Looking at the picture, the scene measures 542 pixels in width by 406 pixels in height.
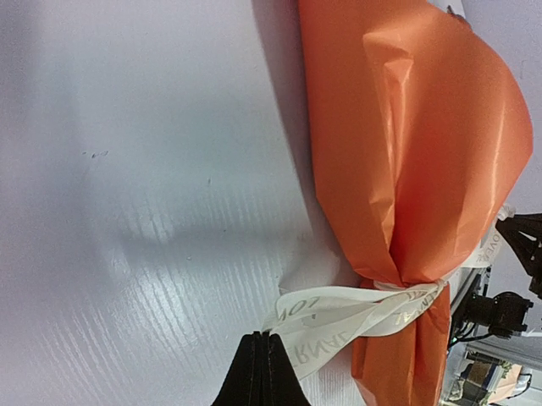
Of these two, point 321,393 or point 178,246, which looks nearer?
point 178,246

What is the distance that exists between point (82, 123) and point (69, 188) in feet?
0.092

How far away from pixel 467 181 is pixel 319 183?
0.084 meters

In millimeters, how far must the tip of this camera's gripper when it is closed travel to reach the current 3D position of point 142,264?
70

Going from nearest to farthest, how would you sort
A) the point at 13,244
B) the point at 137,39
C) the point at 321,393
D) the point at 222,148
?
the point at 13,244 → the point at 137,39 → the point at 222,148 → the point at 321,393

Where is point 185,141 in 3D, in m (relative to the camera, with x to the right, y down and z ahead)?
(-0.038, -0.027, 0.134)

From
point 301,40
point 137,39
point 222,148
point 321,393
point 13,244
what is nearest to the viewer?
point 13,244

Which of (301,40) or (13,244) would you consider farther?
(301,40)

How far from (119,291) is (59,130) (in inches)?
3.08

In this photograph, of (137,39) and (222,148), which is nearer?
(137,39)

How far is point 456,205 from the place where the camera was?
0.131m

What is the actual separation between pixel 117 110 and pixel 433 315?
234 mm

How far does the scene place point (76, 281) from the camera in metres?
0.108

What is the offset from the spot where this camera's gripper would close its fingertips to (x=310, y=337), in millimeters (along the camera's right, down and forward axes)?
(20, 11, 24)

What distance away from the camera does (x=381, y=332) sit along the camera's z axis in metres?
0.167

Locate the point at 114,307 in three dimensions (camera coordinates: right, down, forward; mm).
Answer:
(-71, 53, 119)

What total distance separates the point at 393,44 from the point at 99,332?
196 millimetres

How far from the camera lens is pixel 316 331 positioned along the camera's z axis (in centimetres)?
11.9

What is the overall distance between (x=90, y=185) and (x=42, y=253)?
0.038 metres

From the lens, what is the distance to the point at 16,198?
0.295ft

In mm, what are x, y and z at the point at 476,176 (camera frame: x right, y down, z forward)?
(109, -11, 120)

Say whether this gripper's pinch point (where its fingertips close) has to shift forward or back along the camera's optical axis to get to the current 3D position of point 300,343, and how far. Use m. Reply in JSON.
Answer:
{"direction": "forward", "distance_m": 0.022}

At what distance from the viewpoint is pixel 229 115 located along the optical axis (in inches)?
5.78

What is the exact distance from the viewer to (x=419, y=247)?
0.155 m

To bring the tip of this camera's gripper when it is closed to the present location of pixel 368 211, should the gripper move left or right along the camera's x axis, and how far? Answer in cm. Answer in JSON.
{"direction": "right", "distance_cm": 5.6}

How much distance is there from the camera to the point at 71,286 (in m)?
0.107

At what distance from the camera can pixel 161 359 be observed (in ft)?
0.441
